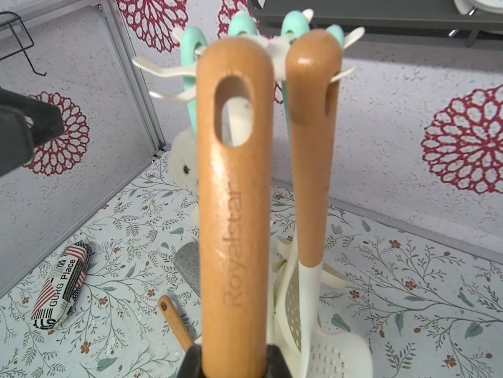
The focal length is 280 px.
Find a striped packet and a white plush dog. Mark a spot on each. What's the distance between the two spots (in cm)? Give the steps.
Striped packet: pixel (57, 298), depth ~ 49.0 cm
White plush dog: pixel (182, 162), depth ~ 44.9 cm
Offset in the image plane ~ 31.3 cm
Depth offset = 49.0 - 44.9 = 4.1 cm
Distance = sqrt(offset in the image plane**2 + depth offset**2) = sqrt(31.3**2 + 4.1**2) = 31.6 cm
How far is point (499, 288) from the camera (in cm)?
43.3
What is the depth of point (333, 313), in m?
0.45
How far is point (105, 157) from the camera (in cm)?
74.6
